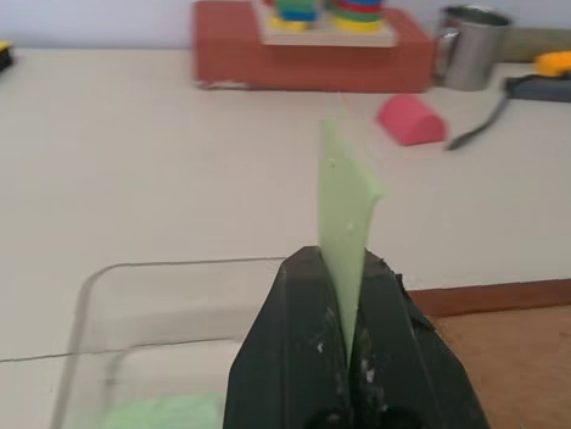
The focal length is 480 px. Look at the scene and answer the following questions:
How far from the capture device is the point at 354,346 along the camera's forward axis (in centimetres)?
6.6

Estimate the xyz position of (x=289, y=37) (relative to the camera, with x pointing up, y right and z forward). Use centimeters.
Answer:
(16.7, 0.4, 45.4)

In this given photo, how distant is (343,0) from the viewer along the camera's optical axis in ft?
1.496

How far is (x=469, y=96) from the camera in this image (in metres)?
0.540

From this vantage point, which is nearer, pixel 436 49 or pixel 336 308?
pixel 336 308

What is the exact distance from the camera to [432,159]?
43.1 cm

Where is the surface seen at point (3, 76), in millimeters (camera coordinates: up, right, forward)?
(146, -298, 506)

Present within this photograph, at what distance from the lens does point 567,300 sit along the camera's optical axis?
26.5 centimetres

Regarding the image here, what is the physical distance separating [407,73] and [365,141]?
12.3cm

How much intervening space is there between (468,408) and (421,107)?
0.401m

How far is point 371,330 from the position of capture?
0.216 feet

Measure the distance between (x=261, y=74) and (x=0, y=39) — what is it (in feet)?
0.997

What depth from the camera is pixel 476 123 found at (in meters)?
0.489

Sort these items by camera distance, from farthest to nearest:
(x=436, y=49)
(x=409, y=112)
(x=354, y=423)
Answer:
(x=436, y=49) → (x=409, y=112) → (x=354, y=423)

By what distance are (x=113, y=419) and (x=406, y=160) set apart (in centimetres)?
31.6

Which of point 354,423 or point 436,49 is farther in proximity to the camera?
point 436,49

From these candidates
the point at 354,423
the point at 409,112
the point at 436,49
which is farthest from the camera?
the point at 436,49

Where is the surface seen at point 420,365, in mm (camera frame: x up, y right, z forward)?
(-20, 18, 62)

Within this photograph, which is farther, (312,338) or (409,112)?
(409,112)

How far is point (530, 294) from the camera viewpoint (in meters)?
0.267

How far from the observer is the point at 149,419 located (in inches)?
8.30

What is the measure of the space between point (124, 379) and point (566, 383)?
21.0 cm

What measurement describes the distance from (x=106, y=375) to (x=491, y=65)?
505 millimetres
